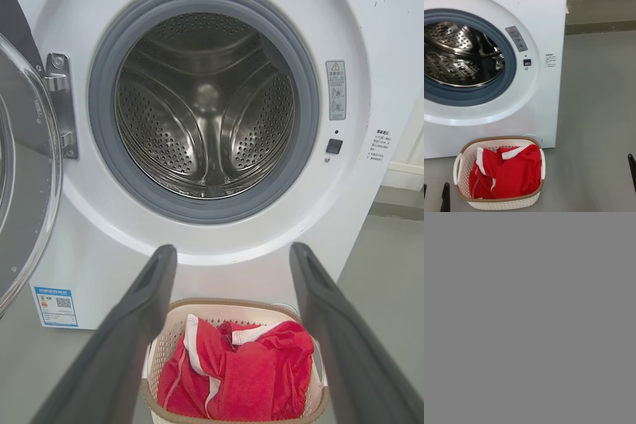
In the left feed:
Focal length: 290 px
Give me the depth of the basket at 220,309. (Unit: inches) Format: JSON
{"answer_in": 23.1}
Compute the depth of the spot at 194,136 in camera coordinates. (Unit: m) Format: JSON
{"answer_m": 0.839}
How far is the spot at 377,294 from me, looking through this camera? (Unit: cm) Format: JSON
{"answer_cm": 88.7}
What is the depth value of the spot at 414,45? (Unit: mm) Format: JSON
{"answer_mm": 379}
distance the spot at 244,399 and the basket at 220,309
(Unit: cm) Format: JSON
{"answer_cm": 17.6}
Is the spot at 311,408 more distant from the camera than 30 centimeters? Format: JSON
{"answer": true}
